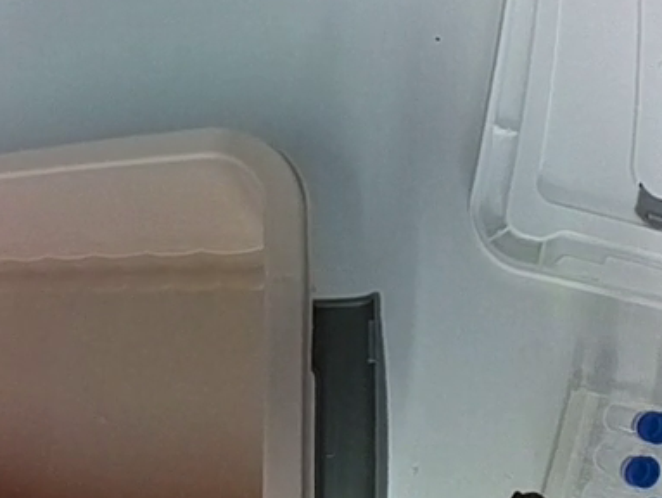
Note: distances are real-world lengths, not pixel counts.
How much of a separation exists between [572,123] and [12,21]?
1.366ft

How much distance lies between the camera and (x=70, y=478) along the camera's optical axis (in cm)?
31.6

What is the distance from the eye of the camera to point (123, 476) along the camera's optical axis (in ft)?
1.024

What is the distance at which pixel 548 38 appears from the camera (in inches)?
13.02

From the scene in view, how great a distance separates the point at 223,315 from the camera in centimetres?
32.5

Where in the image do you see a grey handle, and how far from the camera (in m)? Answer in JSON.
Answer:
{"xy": [343, 445], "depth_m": 0.173}

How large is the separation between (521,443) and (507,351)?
49 millimetres

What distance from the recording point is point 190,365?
1.055 feet

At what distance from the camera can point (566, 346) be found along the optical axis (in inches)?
11.69

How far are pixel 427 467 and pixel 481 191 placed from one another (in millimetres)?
149

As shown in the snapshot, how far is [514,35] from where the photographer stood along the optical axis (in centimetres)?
33.3

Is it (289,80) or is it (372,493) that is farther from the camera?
(289,80)

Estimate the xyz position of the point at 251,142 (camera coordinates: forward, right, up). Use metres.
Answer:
(0.191, -0.026, 0.035)

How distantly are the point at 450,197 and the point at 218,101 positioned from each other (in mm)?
153

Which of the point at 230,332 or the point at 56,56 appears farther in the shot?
the point at 56,56

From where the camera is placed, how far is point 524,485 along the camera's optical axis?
284 mm

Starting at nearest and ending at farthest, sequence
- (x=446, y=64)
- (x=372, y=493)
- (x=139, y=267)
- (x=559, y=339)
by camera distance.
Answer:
(x=372, y=493)
(x=559, y=339)
(x=139, y=267)
(x=446, y=64)

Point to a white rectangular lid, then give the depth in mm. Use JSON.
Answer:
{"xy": [631, 82], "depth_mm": 321}

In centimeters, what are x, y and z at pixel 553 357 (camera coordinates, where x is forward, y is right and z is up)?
(29.7, 11.8, -5.7)
